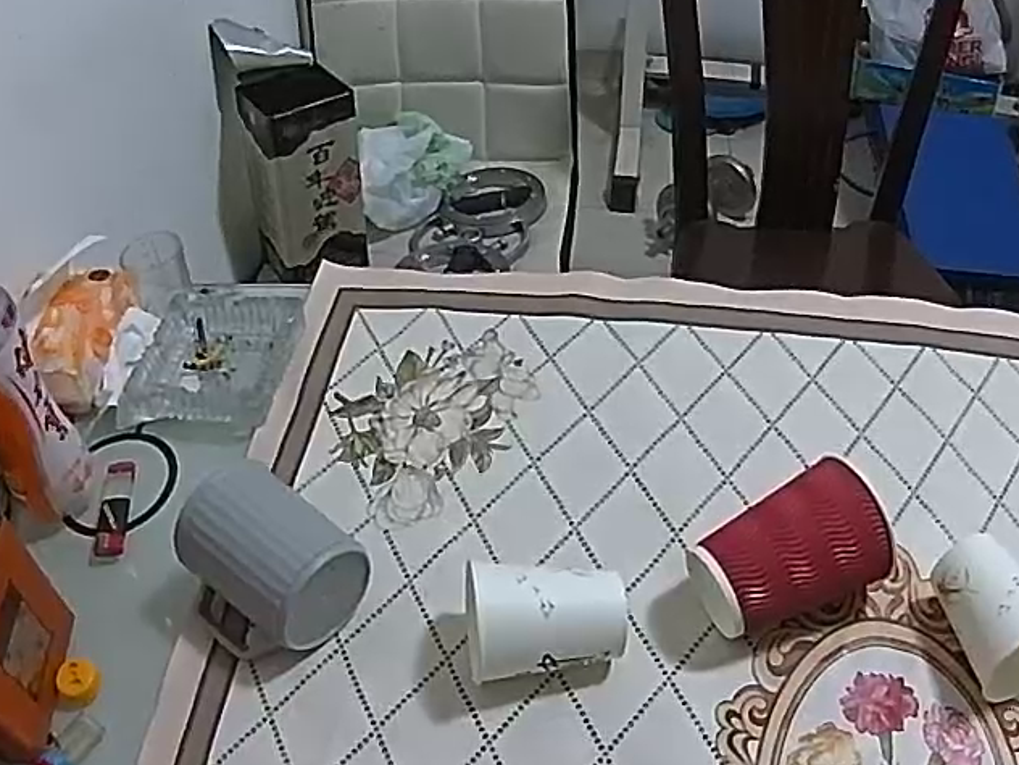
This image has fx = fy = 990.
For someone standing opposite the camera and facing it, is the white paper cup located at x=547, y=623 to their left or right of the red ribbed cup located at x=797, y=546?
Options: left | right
right

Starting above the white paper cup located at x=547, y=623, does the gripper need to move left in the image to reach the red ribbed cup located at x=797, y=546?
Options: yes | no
no

